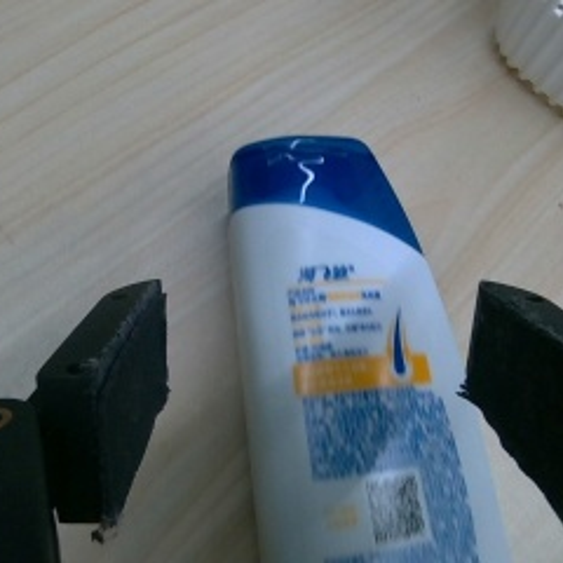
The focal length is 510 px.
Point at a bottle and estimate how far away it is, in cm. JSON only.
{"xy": [353, 353], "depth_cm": 12.0}
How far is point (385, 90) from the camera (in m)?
0.194
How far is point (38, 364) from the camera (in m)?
0.145
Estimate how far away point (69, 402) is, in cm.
6.7
